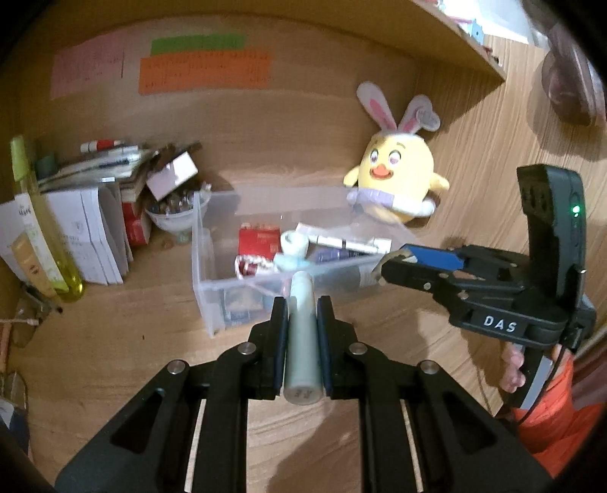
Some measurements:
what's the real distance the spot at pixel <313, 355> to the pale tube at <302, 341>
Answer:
Roughly 0.8 centimeters.
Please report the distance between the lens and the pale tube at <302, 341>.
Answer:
The camera is 9.2 centimeters from the pale tube at <302, 341>.
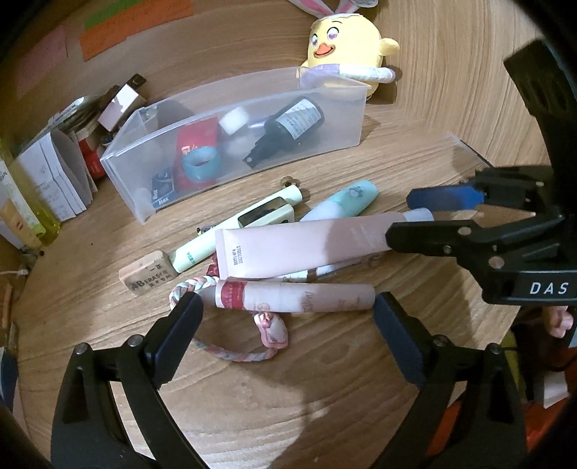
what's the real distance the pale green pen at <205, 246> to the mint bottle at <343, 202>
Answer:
Roughly 10.0 centimeters.
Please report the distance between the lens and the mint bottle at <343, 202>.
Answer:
The camera is 15.5 centimeters from the mint bottle at <343, 202>.
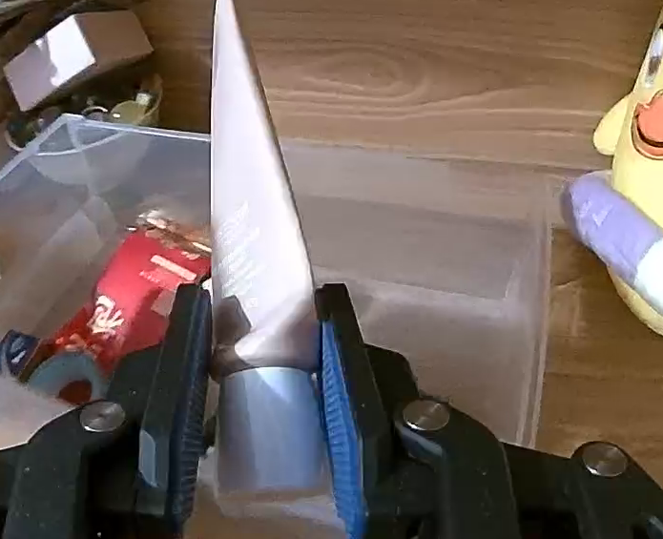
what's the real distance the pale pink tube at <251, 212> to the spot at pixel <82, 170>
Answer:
Roughly 22.8 centimeters.
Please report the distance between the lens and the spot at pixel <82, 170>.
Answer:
The camera is 31.5 centimeters from the spot at pixel <82, 170>.
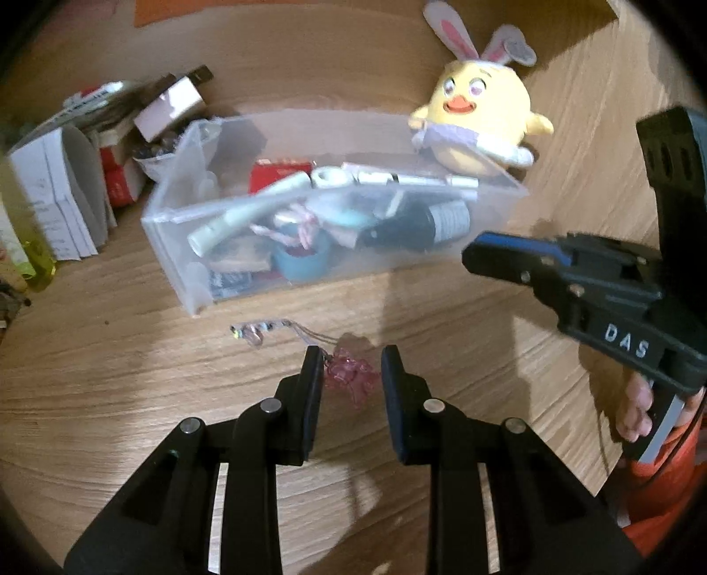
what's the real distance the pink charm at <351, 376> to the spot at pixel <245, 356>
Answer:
Roughly 6.1 centimeters.
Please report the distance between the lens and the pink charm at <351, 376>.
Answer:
The camera is 14.2 centimeters from the pink charm at <351, 376>.
